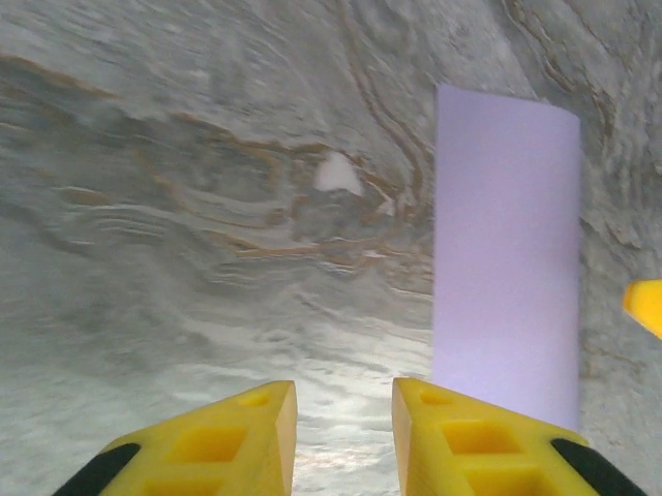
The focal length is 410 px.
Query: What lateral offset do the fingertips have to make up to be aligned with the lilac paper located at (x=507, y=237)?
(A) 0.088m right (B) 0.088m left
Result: A
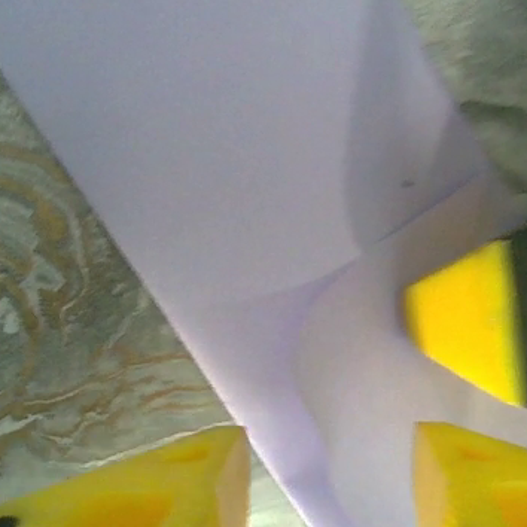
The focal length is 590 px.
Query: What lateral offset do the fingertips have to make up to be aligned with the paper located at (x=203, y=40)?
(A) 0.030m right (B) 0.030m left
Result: B
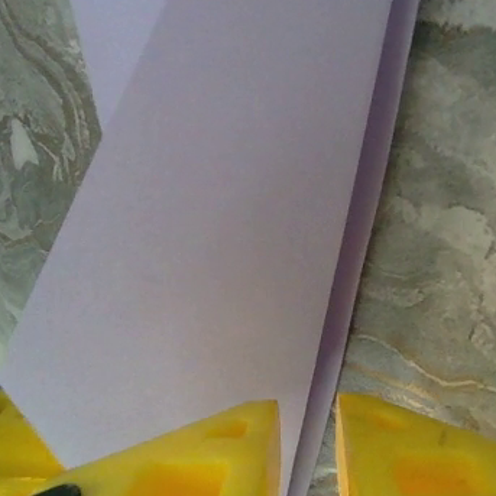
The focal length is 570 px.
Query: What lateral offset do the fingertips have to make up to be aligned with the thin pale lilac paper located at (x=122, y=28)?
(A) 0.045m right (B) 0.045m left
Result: B
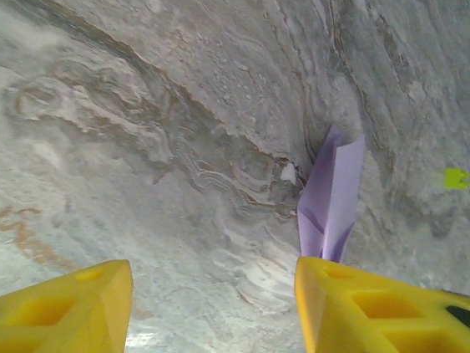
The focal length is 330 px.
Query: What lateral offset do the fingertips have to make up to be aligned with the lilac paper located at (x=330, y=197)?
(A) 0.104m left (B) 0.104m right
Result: B
